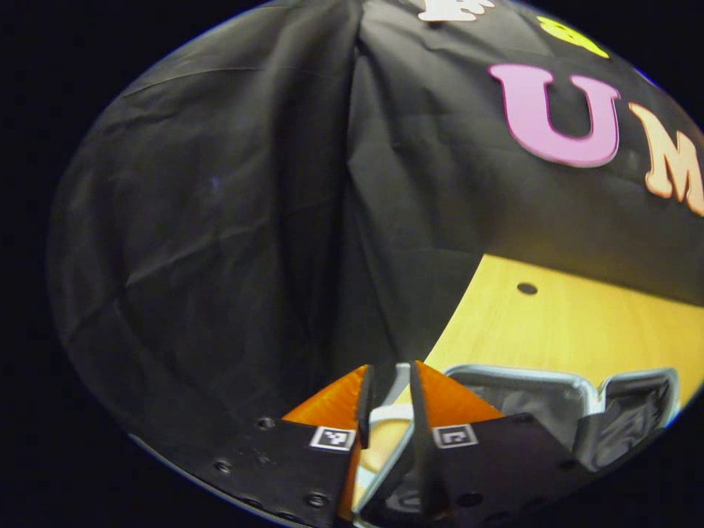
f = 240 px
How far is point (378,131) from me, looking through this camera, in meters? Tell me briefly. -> The depth of point (378,131) is 0.274 m.
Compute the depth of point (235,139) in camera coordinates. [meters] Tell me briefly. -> The distance from the camera to point (235,139) is 0.305 m.
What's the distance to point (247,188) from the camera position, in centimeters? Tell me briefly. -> From where the picture was taken, point (247,188) is about 34.7 cm away.
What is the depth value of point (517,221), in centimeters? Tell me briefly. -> In this image, the depth of point (517,221) is roughly 23.9 cm.
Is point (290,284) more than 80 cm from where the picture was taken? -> no
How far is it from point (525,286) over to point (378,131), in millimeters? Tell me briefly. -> A string stretched from point (525,286) to point (378,131) would measure 302 mm.
